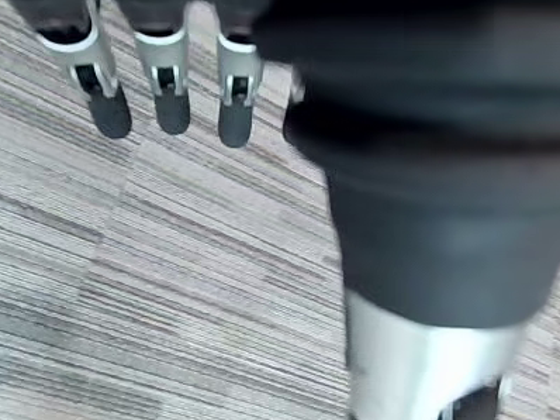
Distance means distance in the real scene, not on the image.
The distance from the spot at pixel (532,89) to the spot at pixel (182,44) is 133 millimeters.
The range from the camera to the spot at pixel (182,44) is 154 millimeters.
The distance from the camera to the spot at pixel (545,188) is 51 millimeters.
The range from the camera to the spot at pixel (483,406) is 65 millimeters.
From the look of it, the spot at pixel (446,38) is 44 millimeters from the camera.
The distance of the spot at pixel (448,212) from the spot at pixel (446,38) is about 19 millimeters.
